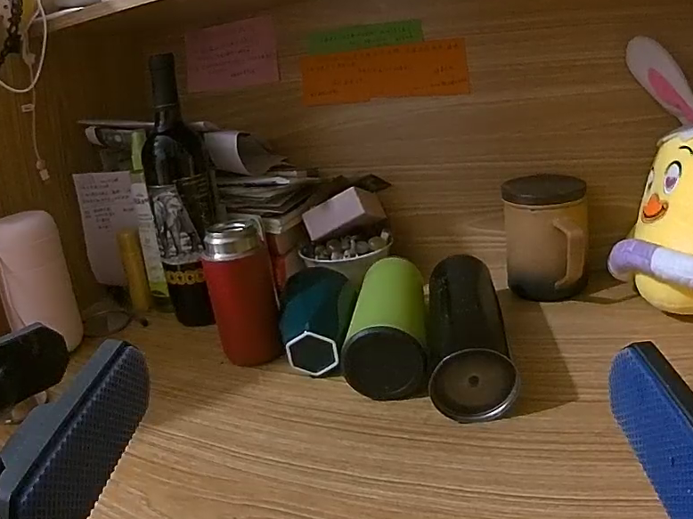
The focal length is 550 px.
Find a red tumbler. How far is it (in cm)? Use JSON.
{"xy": [235, 251], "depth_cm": 46.7}
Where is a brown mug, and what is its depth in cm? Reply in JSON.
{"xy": [547, 219], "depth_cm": 51.6}
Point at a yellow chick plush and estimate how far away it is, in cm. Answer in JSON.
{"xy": [690, 255], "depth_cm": 39.4}
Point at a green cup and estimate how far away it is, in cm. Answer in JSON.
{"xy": [384, 352], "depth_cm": 40.4}
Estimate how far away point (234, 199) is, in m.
0.608
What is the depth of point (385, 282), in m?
0.500
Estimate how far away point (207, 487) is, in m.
0.322
